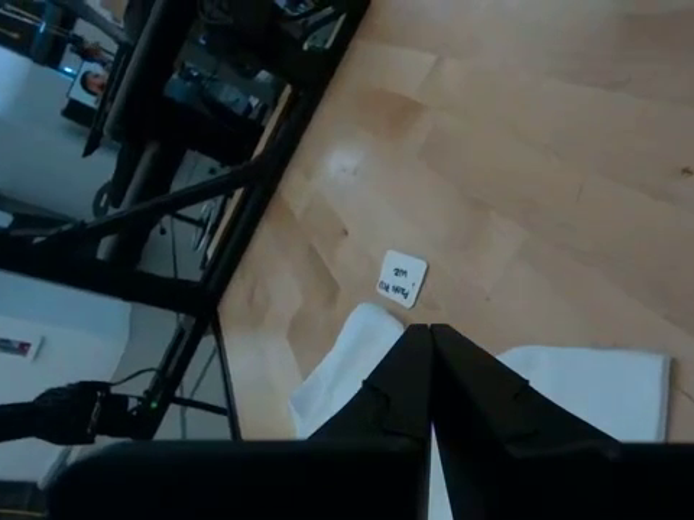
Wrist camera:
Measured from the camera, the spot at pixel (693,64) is 21.2 cm away.
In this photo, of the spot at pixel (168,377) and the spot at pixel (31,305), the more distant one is the spot at pixel (31,305).
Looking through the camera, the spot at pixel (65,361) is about 420.2 cm away.
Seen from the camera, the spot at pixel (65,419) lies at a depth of 72.3 cm.
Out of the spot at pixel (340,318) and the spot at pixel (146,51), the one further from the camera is the spot at pixel (146,51).
